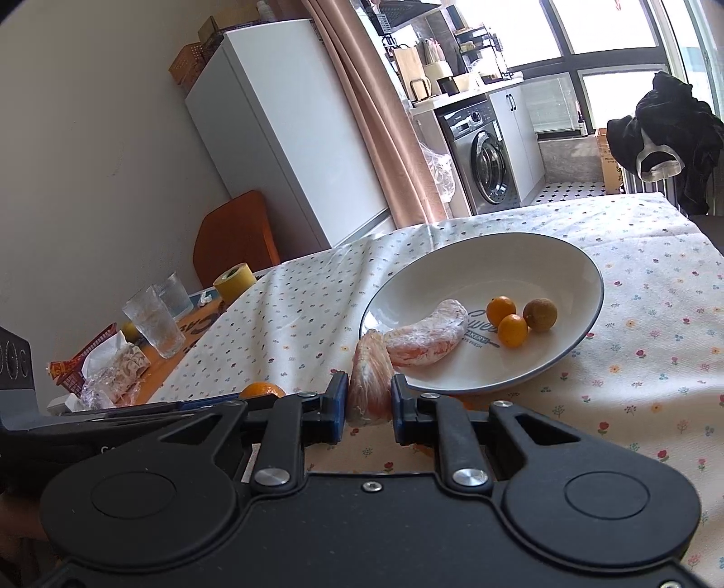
Out of the plastic-wrapped segment @ 429,334 and pixel 539,158, closest to the camera is the plastic-wrapped segment @ 429,334.
The peeled citrus segment @ 369,389 and the white bowl @ 584,266 differ in depth, and the closer of them is the peeled citrus segment.
Looking through the camera, the floral tablecloth @ 634,362 is about 0.181 metres away.
Taking depth into account, the white bowl @ 584,266 and the peeled citrus segment @ 369,389 are 0.214 metres apart.
The distance from the camera to pixel 533,187 is 2.204 metres.
Of pixel 560,199 and pixel 294,189, the more remote from the camera is pixel 560,199.
The z-distance from the camera to pixel 433,320 is 0.279 metres.
The distance from the camera to pixel 353,307 is 0.387 metres.
